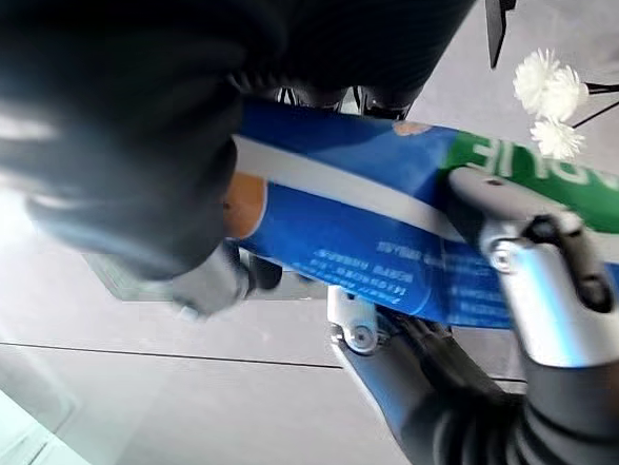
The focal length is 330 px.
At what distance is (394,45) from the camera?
7.8 cm

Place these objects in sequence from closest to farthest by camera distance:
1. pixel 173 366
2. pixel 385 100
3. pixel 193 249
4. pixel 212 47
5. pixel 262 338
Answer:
pixel 212 47, pixel 193 249, pixel 385 100, pixel 262 338, pixel 173 366

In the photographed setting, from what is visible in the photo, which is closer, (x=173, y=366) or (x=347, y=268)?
(x=347, y=268)

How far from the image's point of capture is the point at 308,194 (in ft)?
0.312

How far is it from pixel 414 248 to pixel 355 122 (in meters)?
0.042

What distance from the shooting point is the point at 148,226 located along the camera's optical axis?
0.068 metres

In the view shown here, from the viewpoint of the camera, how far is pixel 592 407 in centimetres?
6.1

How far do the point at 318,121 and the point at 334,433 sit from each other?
85.7cm

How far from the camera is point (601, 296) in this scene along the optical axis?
6.4 cm

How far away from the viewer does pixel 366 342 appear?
142 mm

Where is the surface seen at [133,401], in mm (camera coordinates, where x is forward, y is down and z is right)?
(914, 491, -515)

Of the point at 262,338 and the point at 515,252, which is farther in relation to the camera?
the point at 262,338

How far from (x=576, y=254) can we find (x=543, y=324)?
15 mm

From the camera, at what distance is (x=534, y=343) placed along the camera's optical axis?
6.9 centimetres

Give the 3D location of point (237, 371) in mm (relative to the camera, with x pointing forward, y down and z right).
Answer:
(727, 316, -164)

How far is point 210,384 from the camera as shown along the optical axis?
2.556 feet

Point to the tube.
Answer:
[392,232]
